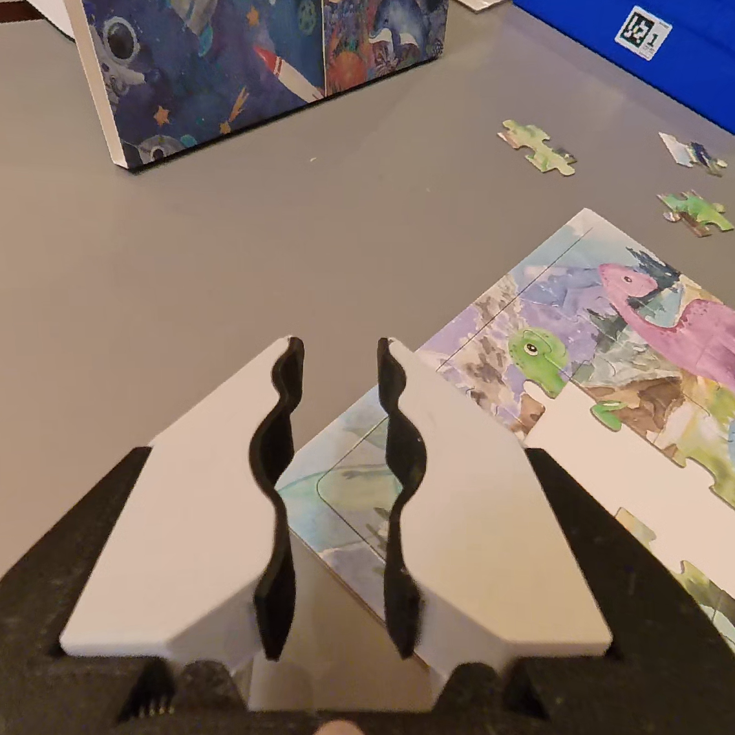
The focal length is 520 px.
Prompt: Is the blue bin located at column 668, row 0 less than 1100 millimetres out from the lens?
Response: Yep

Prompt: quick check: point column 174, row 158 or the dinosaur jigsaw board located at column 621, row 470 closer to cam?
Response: The dinosaur jigsaw board located at column 621, row 470

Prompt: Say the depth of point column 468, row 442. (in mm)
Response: 97 millimetres

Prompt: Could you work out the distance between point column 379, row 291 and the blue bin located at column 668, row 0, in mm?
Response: 462 millimetres

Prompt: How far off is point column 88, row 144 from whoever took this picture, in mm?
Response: 255 millimetres

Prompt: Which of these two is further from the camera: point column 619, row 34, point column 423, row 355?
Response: Point column 619, row 34

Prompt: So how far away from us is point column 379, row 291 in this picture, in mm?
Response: 254 millimetres

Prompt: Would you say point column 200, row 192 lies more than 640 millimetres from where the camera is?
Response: Nope

